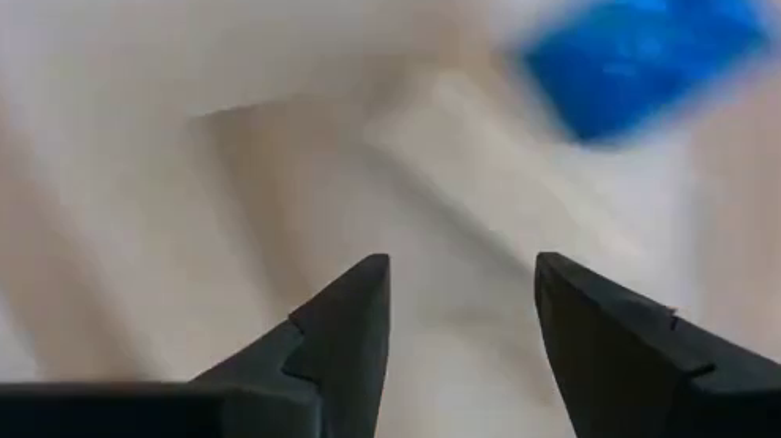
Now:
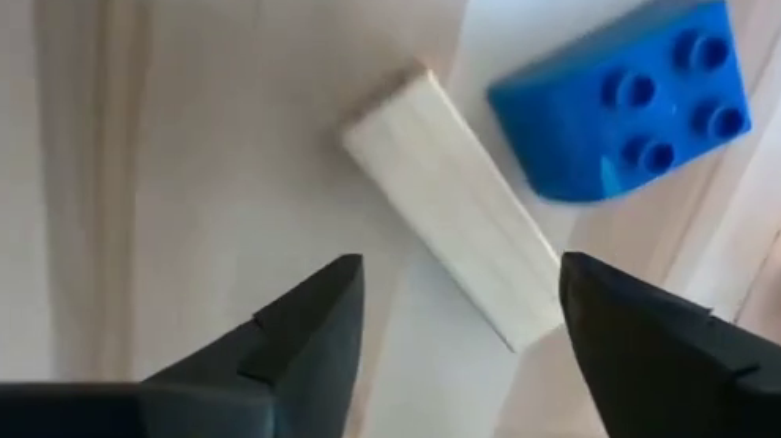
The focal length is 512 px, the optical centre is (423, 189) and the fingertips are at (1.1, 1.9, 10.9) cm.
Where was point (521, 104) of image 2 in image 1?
[552, 64]
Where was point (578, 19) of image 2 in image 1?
out of view
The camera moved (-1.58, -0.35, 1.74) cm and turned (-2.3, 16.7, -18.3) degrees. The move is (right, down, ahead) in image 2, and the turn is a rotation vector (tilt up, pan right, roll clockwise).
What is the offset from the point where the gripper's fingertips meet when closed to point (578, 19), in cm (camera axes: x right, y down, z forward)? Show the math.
Match in image 1: out of view, so can't triangulate
Estimated depth ≈ 11.9 cm
Right of the camera = (x - centre x) * depth / focal length = (578 - 423) * 11.9 / 512 = 3.6 cm
Down from the camera = (y - centre y) * depth / focal length = (19 - 189) * 11.9 / 512 = -4.0 cm
From the fingertips = (right, down, depth) - fingertips = (3.6, -4.0, 11.9) - (1.1, 1.9, 10.9) = (2.5, -5.9, 1.0) cm
Is that point where the fingertips would close? no
